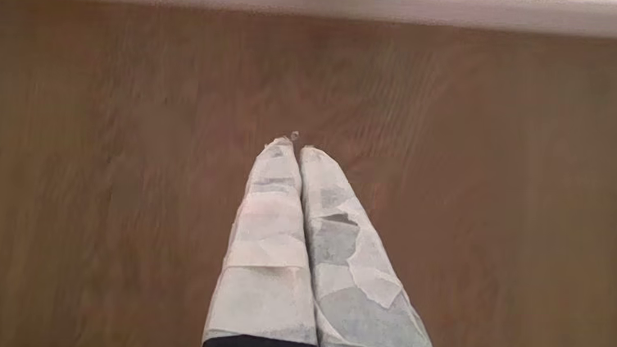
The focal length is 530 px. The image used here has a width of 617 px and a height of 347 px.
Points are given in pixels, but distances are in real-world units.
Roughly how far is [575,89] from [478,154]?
0.173 m

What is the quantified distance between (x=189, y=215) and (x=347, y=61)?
0.303 metres

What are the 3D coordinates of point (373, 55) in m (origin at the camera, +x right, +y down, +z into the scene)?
(0.087, -0.164, 0.756)

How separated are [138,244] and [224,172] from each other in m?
0.147

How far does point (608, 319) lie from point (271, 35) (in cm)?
59.3

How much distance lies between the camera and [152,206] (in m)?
0.678

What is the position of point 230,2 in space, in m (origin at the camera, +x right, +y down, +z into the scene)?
(-0.110, -0.237, 0.735)

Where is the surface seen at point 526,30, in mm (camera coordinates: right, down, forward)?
(303, -200, 789)

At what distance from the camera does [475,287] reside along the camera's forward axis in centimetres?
71.6

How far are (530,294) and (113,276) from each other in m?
0.548

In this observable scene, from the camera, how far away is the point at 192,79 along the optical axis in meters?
0.719

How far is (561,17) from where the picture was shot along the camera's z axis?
0.764 m

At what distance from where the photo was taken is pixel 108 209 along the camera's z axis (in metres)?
0.669

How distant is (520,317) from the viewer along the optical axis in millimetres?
719

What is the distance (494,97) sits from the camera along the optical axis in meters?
0.766

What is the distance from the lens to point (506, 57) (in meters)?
0.778

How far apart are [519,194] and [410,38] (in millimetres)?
260

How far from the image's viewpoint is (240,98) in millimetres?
722
